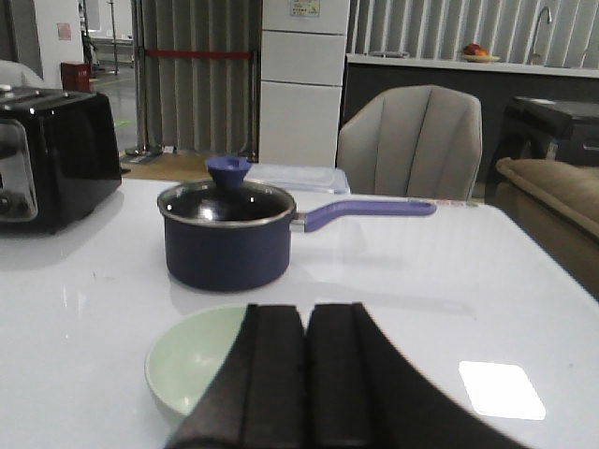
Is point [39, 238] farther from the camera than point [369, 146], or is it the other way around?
Point [369, 146].
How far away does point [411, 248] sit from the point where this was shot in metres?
0.704 m.
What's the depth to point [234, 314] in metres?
0.425 m.
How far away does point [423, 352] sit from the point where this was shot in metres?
0.470 m.
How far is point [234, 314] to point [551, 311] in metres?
0.386 m.
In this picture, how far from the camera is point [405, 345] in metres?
0.478 m.
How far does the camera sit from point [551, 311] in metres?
0.556 m.
